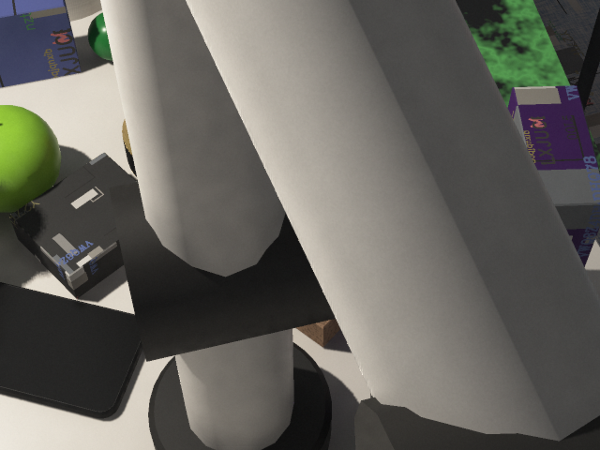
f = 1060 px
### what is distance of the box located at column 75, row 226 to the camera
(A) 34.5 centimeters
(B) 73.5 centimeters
(B) 73.5 centimeters

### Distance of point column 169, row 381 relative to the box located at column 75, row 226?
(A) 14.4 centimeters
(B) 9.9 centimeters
(A) 14.4 centimeters

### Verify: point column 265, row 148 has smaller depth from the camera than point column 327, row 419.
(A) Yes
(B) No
(A) Yes

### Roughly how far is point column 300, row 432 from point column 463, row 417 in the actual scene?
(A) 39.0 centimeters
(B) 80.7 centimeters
(A) 39.0 centimeters

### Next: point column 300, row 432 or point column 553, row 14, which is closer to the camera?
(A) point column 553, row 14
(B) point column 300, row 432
(B) point column 300, row 432

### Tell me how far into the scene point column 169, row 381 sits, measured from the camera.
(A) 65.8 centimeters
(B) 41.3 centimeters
(A) 65.8 centimeters

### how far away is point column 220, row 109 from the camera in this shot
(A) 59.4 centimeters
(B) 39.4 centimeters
(B) 39.4 centimeters

